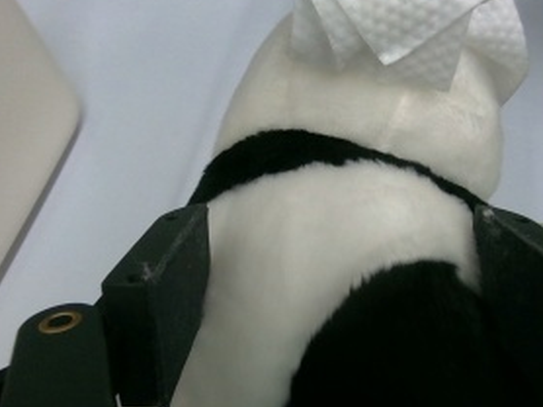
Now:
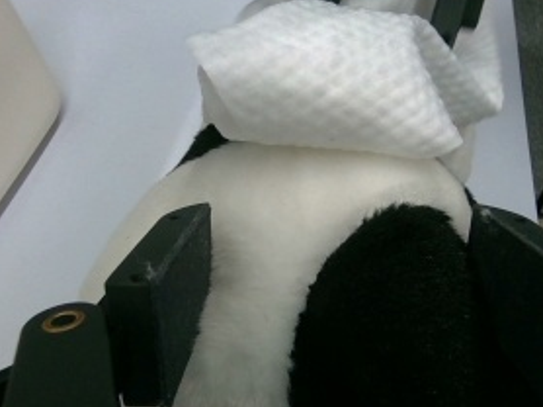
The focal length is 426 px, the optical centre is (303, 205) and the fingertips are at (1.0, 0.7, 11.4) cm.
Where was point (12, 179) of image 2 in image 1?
[37, 194]
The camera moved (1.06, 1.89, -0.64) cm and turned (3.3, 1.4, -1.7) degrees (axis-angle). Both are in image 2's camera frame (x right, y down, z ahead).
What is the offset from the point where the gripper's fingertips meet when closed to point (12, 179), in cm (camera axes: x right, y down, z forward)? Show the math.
Match in image 1: (37, 194)
Lens distortion: small
Corrected for the turn = (37, 194) rotated by (-3.3, -1.4, 1.7) degrees = (22, 210)
Disparity in y = 210 - 179 = 31 px
Pixels from centre = 210 - 205 = 5 px
Depth = (focal length * move down - pixels from centre * move ahead) / disparity = (426 * 1.89 - 5 * (-0.64)) / 31 = (805.14 - (-3.2)) / 31 = 808.34 / 31 = 26.1 cm
Right of the camera: about -18.0 cm
Down from the camera: about -1.7 cm
Offset = (right, down, depth) - fingertips = (-18.0, -1.7, 26.1) - (1.0, 0.7, 11.4) = (-19.0, -2.4, 14.7) cm
Between the fingers? no
